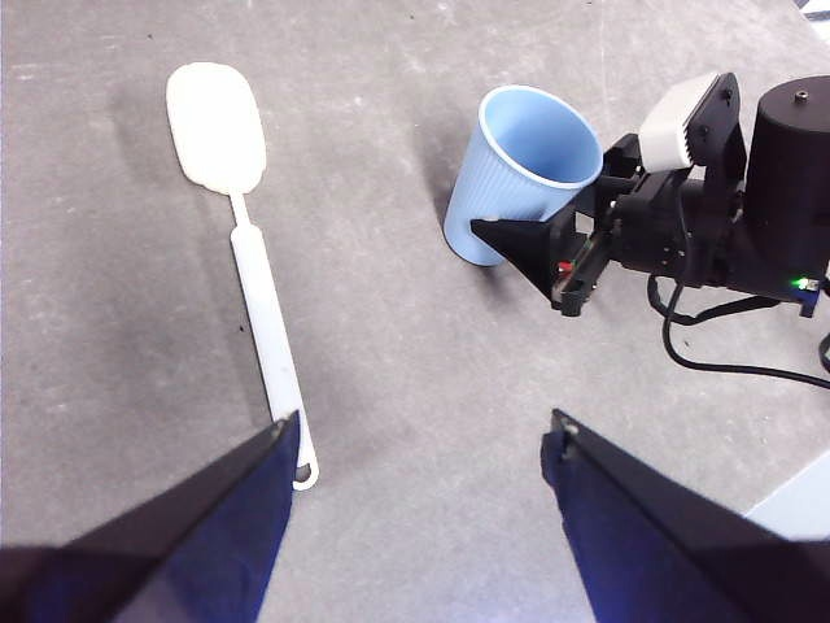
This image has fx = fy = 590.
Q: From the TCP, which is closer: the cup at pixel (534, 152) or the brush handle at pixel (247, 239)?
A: the brush handle
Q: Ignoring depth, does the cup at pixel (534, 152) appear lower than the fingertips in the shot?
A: no
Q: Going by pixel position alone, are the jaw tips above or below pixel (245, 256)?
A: below
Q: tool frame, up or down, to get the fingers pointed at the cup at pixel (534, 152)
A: up
